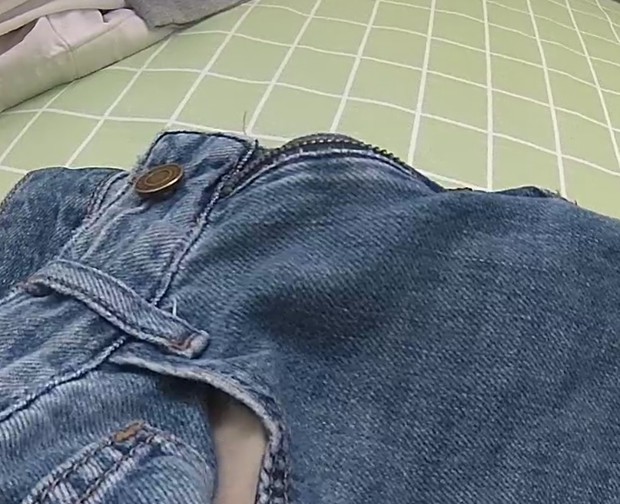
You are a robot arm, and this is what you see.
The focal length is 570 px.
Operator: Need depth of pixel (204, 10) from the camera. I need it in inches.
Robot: The camera is 13.5 in from pixel (204, 10).
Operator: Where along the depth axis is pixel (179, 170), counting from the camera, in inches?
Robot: Its depth is about 7.1 in.
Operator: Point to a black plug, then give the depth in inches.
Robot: This image doesn't seem to have a black plug in it.
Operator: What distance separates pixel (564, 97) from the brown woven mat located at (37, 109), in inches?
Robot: The camera can't see the brown woven mat from here.
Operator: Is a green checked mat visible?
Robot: Yes
